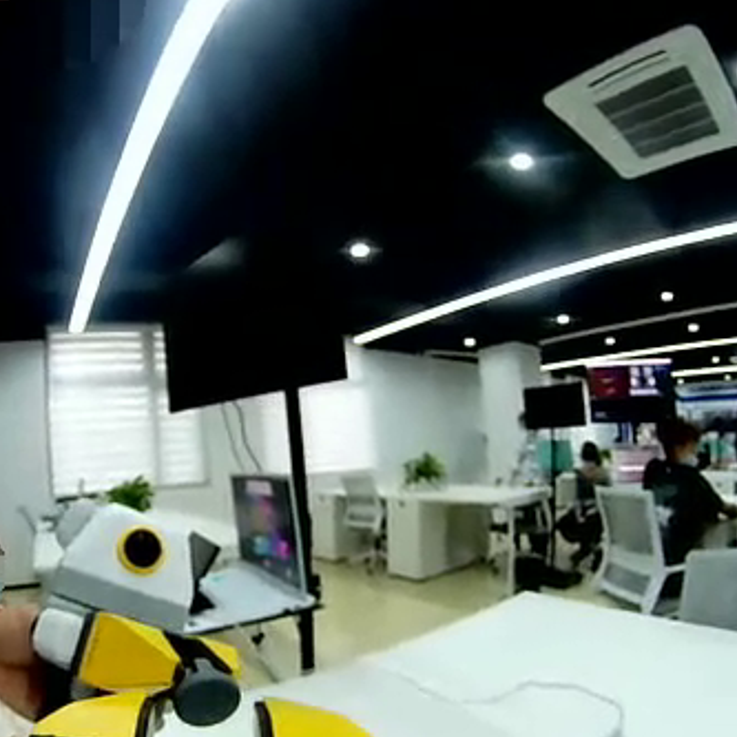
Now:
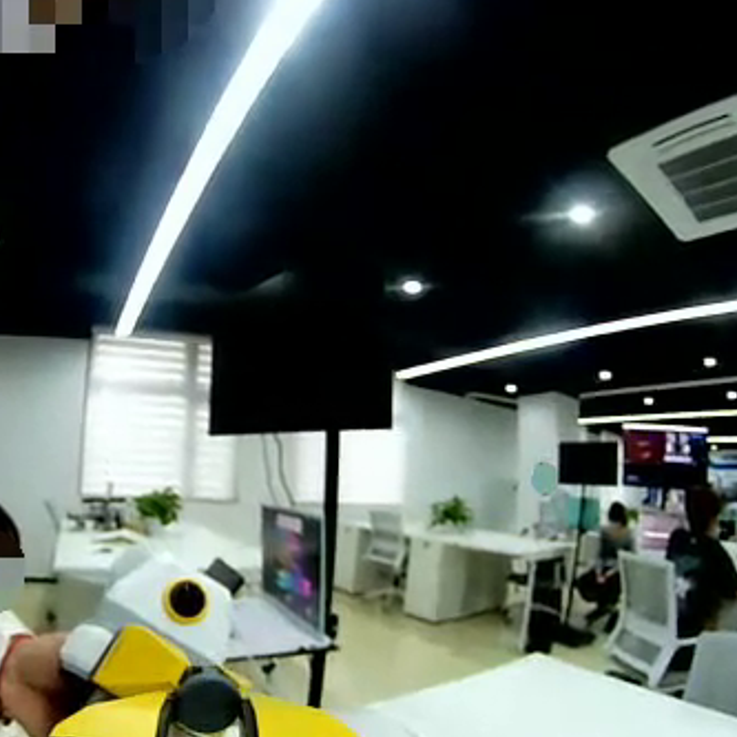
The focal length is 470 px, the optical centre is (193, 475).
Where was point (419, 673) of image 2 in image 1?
[410, 626]
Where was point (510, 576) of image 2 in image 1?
[491, 526]
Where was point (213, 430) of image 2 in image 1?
[174, 410]
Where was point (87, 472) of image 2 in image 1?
[56, 471]
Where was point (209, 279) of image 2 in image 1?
[156, 262]
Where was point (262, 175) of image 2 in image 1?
[199, 155]
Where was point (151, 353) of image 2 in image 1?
[107, 345]
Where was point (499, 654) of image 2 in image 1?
[488, 600]
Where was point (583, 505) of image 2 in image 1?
[554, 448]
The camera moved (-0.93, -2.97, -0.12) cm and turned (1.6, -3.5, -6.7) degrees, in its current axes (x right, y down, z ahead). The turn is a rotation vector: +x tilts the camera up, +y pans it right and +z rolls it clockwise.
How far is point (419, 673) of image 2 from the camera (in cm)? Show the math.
In image 1: (410, 626)
Lens distortion: too large to triangulate
Depth by eye ≈ 259.7 cm
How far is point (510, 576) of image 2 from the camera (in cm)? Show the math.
In image 1: (491, 526)
Lens distortion: too large to triangulate
Depth by eye ≈ 368.6 cm
